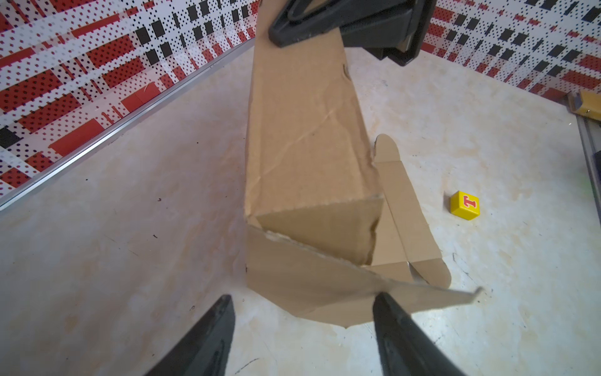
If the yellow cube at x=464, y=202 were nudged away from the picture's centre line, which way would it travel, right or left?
Right
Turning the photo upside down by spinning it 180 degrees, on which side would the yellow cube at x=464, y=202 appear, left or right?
Left
